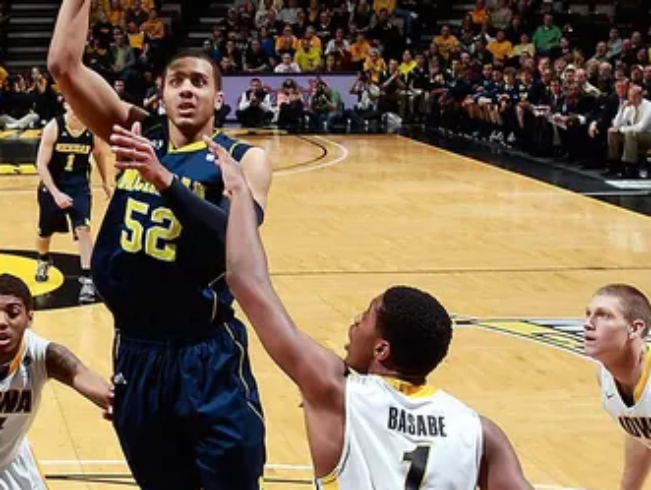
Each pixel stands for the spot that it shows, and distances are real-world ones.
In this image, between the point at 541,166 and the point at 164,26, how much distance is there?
929cm

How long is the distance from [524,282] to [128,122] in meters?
8.42

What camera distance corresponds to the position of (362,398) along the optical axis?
4044mm

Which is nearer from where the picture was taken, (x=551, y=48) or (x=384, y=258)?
(x=384, y=258)

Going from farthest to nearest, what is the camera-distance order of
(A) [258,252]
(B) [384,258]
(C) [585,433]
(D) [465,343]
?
1. (B) [384,258]
2. (D) [465,343]
3. (C) [585,433]
4. (A) [258,252]

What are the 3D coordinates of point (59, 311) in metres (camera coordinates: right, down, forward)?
(-1.89, 0.47, 12.42)

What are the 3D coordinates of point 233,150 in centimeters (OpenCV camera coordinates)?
(-31, -31, 585)

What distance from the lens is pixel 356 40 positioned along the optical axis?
96.4ft

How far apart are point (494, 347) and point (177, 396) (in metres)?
6.16

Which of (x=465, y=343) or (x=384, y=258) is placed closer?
(x=465, y=343)

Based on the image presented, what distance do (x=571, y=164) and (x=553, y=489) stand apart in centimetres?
1448

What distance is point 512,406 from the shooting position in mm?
10006

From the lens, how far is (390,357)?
4106 millimetres

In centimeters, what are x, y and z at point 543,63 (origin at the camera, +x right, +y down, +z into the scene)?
(304, -252, 2514)

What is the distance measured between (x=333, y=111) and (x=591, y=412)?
17.7m

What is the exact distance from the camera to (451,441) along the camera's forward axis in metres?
4.04

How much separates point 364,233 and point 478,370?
572cm

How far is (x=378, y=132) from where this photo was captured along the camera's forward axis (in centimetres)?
2731

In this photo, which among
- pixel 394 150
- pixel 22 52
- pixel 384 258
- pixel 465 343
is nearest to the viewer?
pixel 465 343

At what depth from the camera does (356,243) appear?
15.8 m

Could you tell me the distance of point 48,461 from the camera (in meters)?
8.75

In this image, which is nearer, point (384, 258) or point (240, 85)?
point (384, 258)

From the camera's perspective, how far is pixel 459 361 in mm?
11072
